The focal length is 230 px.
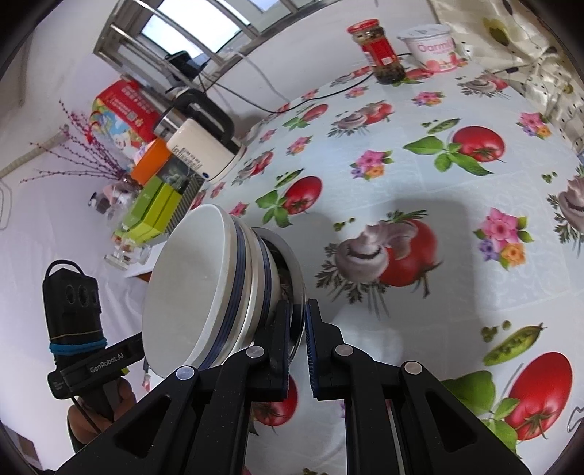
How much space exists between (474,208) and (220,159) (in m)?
0.54

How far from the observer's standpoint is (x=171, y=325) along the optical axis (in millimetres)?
147

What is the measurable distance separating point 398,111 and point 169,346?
396 millimetres

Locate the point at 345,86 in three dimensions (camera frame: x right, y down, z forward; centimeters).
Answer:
(12.4, -37.8, 41.4)

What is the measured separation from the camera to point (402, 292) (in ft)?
0.54

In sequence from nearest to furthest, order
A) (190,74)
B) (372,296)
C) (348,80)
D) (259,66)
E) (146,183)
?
(372,296), (348,80), (259,66), (190,74), (146,183)

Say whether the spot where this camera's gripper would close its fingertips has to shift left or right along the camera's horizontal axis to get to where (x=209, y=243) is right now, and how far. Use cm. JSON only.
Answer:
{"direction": "left", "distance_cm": 6.1}

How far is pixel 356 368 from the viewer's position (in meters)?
0.07

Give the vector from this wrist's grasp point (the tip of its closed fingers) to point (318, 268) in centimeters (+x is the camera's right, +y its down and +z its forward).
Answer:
(2.6, -1.7, 10.1)

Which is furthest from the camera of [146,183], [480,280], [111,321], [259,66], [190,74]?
[111,321]

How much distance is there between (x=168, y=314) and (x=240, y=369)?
0.380ft

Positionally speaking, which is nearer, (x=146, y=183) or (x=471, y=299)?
(x=471, y=299)

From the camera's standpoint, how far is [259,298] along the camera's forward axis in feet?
0.34

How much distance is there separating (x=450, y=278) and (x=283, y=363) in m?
0.15

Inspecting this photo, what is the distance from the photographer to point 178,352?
12.5 cm

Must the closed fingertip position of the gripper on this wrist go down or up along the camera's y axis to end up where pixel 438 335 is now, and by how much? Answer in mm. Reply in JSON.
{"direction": "down", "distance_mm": 28}

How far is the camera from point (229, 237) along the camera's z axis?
4.05 inches

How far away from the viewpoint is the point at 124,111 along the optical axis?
491 mm

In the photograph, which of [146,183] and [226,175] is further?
[146,183]

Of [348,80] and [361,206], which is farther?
[348,80]

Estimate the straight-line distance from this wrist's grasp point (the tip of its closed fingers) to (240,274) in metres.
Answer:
0.05

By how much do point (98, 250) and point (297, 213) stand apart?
117.5 cm

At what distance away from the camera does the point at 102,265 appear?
871 millimetres

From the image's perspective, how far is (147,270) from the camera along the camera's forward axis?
67.5cm

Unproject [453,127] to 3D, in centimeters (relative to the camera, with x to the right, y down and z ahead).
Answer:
(20.0, -15.0, 19.4)

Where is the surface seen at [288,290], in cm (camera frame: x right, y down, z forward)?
(-0.2, 2.5, 13.1)

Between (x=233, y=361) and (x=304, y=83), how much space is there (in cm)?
68.9
